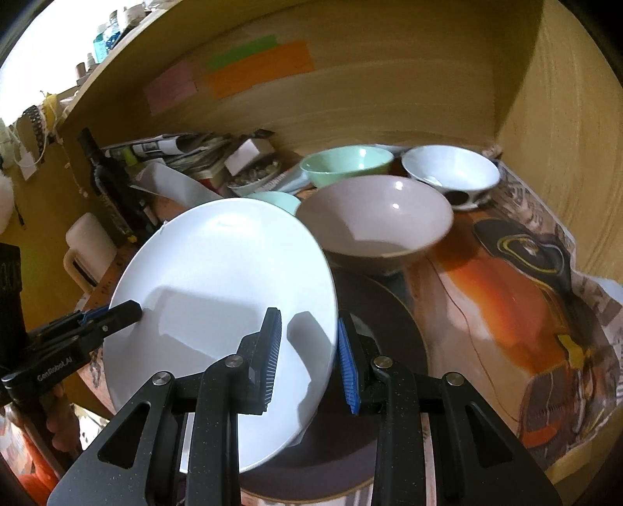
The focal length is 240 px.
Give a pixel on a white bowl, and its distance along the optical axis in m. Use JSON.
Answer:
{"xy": [452, 171], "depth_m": 0.298}

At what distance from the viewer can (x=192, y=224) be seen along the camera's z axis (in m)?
0.18

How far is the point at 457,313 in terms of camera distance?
6.46 inches

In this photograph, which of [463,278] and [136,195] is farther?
[136,195]

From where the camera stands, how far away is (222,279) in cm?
16.3

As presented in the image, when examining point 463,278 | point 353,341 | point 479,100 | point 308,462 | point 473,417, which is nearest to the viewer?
point 473,417

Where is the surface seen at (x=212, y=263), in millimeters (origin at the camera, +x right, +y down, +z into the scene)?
(-68, 4, 172)

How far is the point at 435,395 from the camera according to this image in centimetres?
6.2

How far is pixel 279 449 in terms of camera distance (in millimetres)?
83

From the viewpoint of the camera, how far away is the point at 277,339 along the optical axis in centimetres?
10.3

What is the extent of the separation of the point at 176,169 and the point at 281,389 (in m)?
0.40

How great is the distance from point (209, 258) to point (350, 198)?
17.9 cm

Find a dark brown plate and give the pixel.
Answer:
(389, 350)

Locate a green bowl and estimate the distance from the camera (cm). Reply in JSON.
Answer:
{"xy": [347, 164], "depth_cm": 38.8}

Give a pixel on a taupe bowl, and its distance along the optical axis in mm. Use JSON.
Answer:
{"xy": [374, 230], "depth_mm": 273}

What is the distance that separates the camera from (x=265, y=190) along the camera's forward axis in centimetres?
38.5

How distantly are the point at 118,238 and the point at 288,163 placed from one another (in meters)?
0.39

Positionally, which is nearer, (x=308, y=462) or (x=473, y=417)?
(x=473, y=417)

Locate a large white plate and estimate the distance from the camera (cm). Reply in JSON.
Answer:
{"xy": [218, 296], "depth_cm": 15.9}

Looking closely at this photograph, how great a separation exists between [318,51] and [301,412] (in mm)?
443

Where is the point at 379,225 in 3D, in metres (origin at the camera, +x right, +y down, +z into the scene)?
(0.090, -0.040, 0.274)

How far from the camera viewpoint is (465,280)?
183 mm
